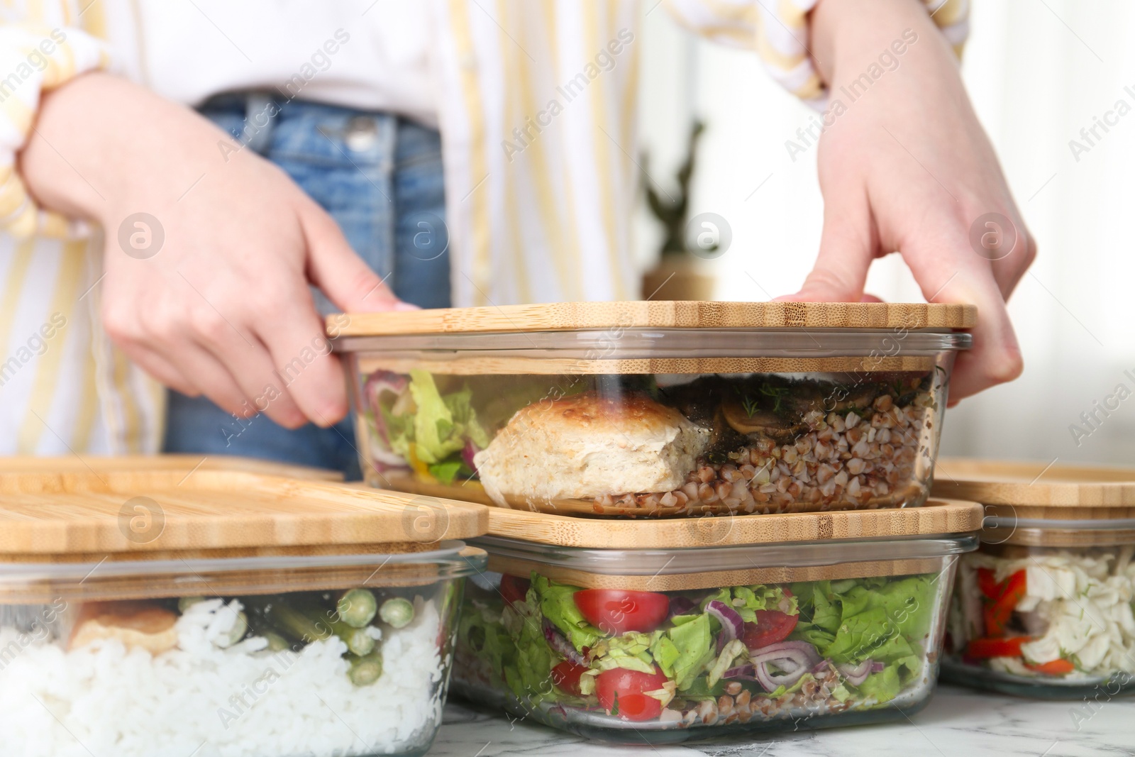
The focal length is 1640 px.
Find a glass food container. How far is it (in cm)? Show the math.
Position in the image: (655, 402)
Edges: (355, 402), (941, 402)
Size in the image = 941 − 355 = 586 px
Physical size ≈ 19.9 cm
Distance from the camera = focal length × physical size / size in the image = 1640 × 19.9 / 586 = 55.7 cm
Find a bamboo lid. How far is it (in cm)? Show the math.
Position in the image: (654, 319)
Edges: (327, 319), (976, 314)
Size in the image = √((976 − 327)² + (319 − 314)²) = 649 px
Physical size ≈ 21.7 cm
Distance from the camera = focal length × physical size / size in the image = 1640 × 21.7 / 649 = 54.8 cm
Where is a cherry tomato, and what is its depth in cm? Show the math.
Position in the image: (622, 609)
Edges: (576, 605), (669, 612)
Size in the image = √((669 − 576)² + (612 − 605)²) = 93 px
Physical size ≈ 3.0 cm
Distance from the camera = focal length × physical size / size in the image = 1640 × 3.0 / 93 = 52.9 cm
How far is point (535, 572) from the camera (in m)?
0.557
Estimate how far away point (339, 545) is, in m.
0.505
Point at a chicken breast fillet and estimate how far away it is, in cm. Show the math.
Position in the image: (589, 448)
Edges: (474, 460), (707, 437)
Size in the image = √((707 − 474)² + (460 − 437)²) = 234 px
Physical size ≈ 7.7 cm
Distance from the camera = focal length × physical size / size in the image = 1640 × 7.7 / 234 = 54.0 cm
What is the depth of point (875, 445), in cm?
57.1
